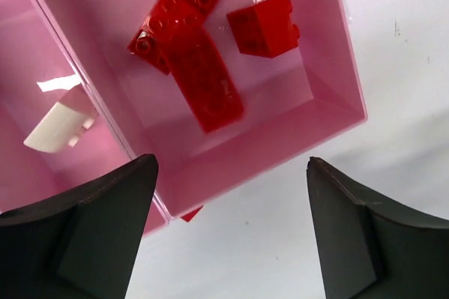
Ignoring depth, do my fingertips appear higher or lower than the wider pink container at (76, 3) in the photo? Lower.
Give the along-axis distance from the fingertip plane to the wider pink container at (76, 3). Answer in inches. 3.9 in.
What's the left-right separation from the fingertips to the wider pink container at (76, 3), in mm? Left 101 mm.
